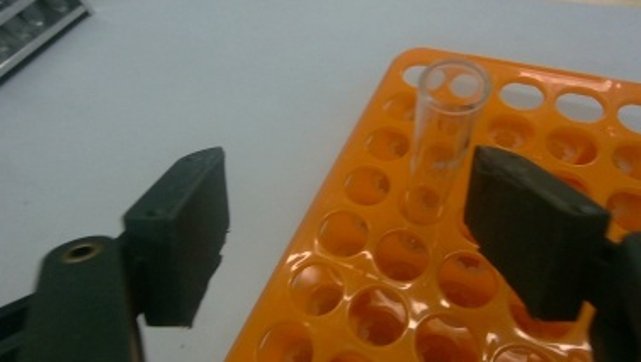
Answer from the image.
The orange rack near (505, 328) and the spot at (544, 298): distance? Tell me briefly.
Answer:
4.8 cm
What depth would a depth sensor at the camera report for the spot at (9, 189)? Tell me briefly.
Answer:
Estimated at 24.9 cm.
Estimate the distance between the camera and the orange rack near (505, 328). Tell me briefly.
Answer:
About 11.2 cm from the camera.
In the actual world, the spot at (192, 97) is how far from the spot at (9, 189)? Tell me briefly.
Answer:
roughly 13.7 cm
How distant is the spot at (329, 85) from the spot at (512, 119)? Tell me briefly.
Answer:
My estimate is 13.0 cm.
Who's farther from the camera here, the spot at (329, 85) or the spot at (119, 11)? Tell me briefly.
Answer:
The spot at (119, 11) is more distant.
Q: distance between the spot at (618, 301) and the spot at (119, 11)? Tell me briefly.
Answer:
About 42.9 cm apart.
